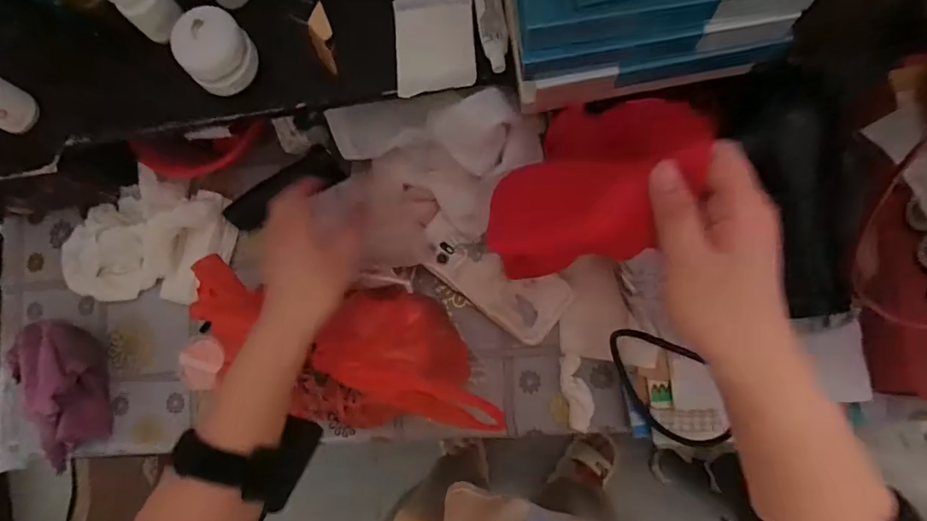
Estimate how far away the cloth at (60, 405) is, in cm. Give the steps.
Opposite edges: (43, 320), (87, 444)
Real size ≈ 14.8 cm
Size in pixels = √((87 − 43)² + (444 − 320)²) = 132 px
Focal length ≈ 490 px
Distance from the camera = focal length × real size / size in pixels = 490 × 14.8 / 132 = 54.9 cm
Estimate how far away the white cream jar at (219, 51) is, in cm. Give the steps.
Opposite edges: (182, 14), (247, 88)
Real size ≈ 8.5 cm
Size in pixels = √((247 − 182)² + (88 − 14)²) = 98 px
Distance from the camera = focal length × real size / size in pixels = 490 × 8.5 / 98 = 42.5 cm
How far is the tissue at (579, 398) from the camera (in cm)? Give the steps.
Opposite edges: (567, 353), (586, 433)
Real size ≈ 8.3 cm
Size in pixels = √((586 − 567)² + (433 − 353)²) = 82 px
Distance from the camera = focal length × real size / size in pixels = 490 × 8.3 / 82 = 49.6 cm
